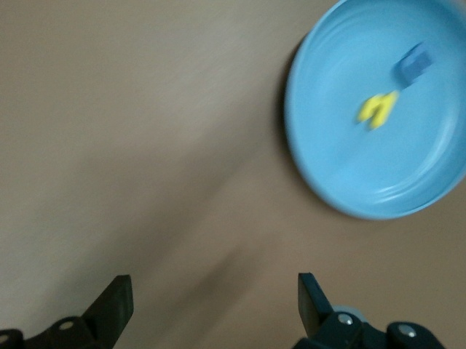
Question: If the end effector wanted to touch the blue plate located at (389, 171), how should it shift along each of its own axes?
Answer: right: 16.0 cm / up: 5.2 cm / forward: 10.9 cm

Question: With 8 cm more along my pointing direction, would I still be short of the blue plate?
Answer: yes

